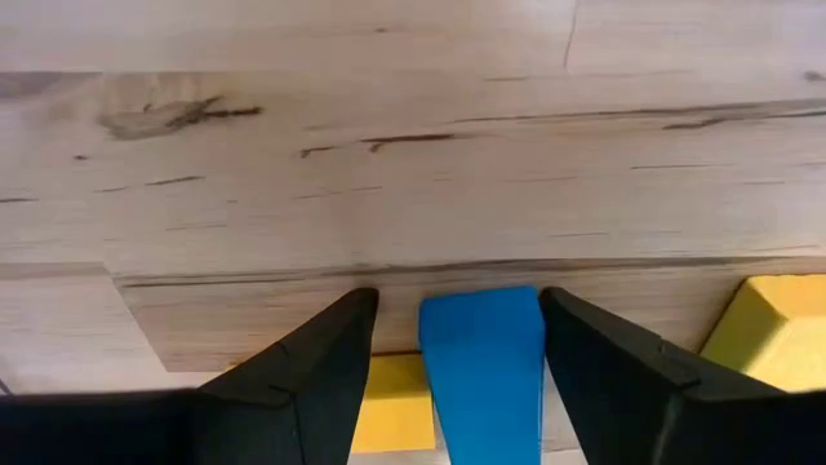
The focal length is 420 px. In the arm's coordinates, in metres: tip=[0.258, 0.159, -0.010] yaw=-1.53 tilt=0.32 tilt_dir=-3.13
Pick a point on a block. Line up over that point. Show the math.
Block: pixel (480, 327)
Where the gripper would land: (462, 304)
Error right in the image ~ 0.003 m
Error up in the image ~ 0.005 m, ignoring height (the point only appears below the landing spot because of the viewpoint)
Image right, in the arm's axes = (cos(yaw), sin(yaw)) = (cos(-1.53), sin(-1.53)) = (0.041, -0.999)
Image up, in the arm's axes = (-sin(yaw), cos(yaw)) = (0.999, 0.041)
Move = error right * image right + error up * image up = 0.003 * (0.041, -0.999) + 0.005 * (0.999, 0.041) = (0.005, -0.003) m
Target = tip + move = (0.258, 0.159) + (0.005, -0.003) = (0.263, 0.156) m
Distance to move = sqrt(0.005**2 + (-0.003)**2) = 0.006 m
Lined up to begin with (within 0.02 m)? 0.006 < 0.02, so yes
